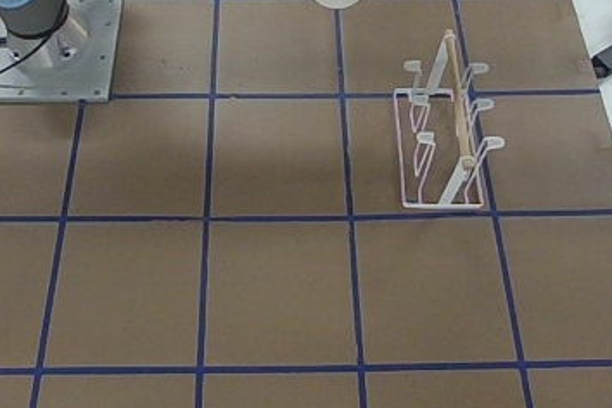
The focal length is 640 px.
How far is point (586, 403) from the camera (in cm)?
91.8
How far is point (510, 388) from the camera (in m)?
0.93
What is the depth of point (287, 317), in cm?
98.4
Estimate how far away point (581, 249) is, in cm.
103.0
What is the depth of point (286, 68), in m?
1.22
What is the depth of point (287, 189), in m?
1.09
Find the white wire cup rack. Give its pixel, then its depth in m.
(441, 153), 1.117 m
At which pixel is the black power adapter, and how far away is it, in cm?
(604, 61), 128.0 cm
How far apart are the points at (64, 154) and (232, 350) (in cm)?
45.1
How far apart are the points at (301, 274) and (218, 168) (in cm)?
23.4
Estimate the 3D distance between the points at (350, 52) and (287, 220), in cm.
36.4
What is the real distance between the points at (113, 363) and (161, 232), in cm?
21.3
